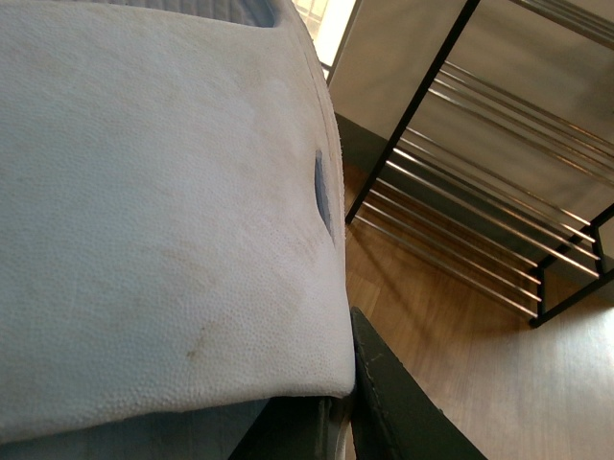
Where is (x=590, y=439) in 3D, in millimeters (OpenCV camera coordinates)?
(519, 376, 695)

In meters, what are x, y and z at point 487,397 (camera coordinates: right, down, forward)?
(0.331, 0.299, 0.696)

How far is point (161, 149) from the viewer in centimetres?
6.1

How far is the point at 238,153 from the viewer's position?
0.223ft

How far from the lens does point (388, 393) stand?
0.07 m

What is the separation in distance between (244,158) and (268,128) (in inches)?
0.44

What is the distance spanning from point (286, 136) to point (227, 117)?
0.048 feet

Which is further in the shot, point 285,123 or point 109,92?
point 285,123

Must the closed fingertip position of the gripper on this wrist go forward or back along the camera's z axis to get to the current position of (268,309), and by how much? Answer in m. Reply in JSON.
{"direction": "back", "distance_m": 0.038}

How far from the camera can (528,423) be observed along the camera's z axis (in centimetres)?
68.3

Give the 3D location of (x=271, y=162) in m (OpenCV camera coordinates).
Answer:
(-0.007, -0.014, 0.073)

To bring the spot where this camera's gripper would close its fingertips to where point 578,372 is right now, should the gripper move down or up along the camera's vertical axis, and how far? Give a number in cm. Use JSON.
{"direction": "down", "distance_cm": 26.5}

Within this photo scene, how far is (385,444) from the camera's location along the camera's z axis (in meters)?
0.06

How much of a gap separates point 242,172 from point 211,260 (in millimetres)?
17

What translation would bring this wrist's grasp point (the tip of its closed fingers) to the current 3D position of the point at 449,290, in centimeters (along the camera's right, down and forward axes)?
(30.4, 10.1, 73.7)

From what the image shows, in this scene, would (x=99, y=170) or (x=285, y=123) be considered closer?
(x=99, y=170)

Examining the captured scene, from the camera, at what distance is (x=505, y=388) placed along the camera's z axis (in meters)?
0.72

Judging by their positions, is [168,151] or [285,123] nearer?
[168,151]

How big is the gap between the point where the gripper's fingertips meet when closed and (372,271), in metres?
0.72

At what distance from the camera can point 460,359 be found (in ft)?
2.40

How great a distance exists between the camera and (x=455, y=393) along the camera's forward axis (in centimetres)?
68.3

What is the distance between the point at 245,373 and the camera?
5.9 centimetres

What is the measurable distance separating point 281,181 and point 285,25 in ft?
0.17
